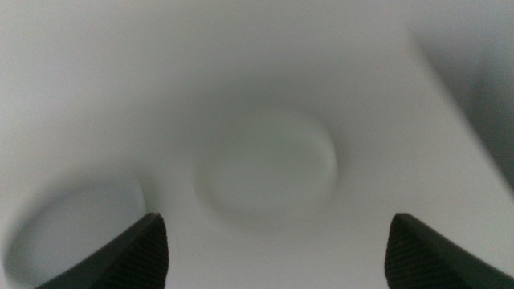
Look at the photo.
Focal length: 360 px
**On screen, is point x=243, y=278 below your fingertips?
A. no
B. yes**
B

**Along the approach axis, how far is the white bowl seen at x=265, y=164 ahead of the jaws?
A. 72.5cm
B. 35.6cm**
B

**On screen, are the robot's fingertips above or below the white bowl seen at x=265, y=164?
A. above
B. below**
B

